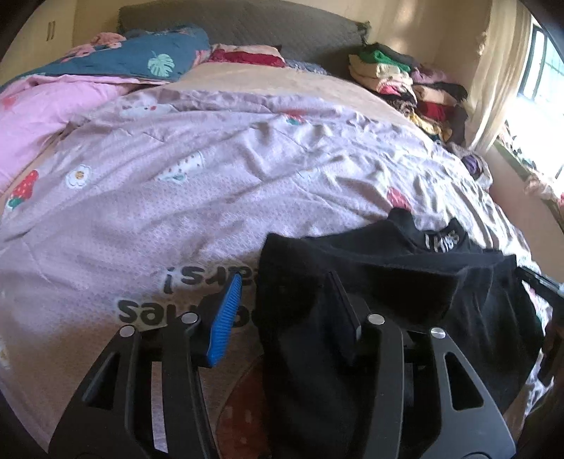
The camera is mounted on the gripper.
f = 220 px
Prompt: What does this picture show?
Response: A black gripper is held over a bed with a pale lilac patterned cover and a dark garment lying on it.

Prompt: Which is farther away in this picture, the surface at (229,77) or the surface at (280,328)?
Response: The surface at (229,77) is deeper.

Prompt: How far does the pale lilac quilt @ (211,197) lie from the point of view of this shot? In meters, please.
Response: Roughly 0.198 meters from the viewpoint.

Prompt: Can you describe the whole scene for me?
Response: A bed with a light printed cover fills most of the view, with a black garment spread over its near side. A grey headboard, pink and blue bedding and a pile of folded clothes are at the back. Bright light comes from a window on the right, next to a pale curtain.

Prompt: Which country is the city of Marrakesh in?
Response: Morocco

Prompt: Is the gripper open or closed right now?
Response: It looks open, with its jaws apart.

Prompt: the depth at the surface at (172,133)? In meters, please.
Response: It's 0.274 meters away.

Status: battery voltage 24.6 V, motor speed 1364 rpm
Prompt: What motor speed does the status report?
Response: 1364 rpm

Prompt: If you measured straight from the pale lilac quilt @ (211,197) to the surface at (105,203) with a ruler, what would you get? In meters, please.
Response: Roughly 0.111 meters.

